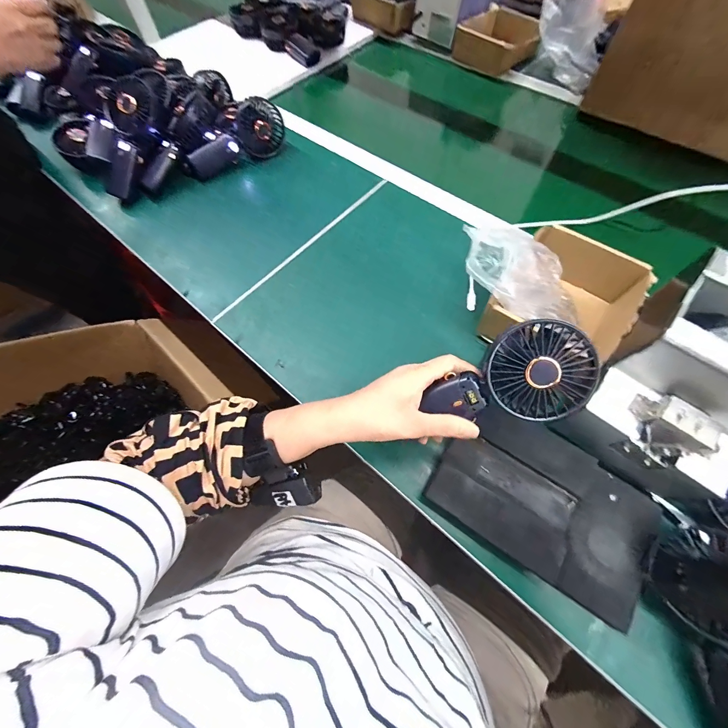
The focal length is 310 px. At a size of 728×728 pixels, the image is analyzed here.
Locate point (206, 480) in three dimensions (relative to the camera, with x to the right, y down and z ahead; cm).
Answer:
(-14.3, 10.6, 28.1)

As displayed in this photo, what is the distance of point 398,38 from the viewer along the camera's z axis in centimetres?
81.7

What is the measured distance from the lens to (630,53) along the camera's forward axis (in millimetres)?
545

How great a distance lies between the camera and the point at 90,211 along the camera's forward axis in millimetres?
645

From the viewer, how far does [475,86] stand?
870mm

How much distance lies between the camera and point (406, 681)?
237 mm

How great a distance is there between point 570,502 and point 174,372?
3.810 ft

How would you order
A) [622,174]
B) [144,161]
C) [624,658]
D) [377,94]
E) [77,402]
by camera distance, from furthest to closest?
[377,94] → [77,402] → [622,174] → [144,161] → [624,658]

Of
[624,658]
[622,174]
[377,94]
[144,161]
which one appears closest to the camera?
[624,658]

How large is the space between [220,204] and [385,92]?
70.1cm

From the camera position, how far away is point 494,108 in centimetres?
89.1

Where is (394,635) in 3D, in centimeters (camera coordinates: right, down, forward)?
(2.7, 23.7, 27.1)

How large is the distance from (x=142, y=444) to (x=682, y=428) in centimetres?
49.0

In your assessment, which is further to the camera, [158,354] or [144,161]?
[158,354]

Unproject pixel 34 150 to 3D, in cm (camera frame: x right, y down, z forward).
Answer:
(-78.2, -50.7, 73.5)

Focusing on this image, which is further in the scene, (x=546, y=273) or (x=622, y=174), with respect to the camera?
(x=622, y=174)

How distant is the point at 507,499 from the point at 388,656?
17.4 centimetres

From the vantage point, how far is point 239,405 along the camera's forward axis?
0.316 m

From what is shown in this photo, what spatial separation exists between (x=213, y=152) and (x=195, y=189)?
0.272ft

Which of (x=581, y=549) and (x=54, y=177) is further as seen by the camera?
(x=54, y=177)

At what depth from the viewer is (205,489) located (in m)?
0.281

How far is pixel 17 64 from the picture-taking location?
2.210 ft

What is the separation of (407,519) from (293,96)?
111.1 cm
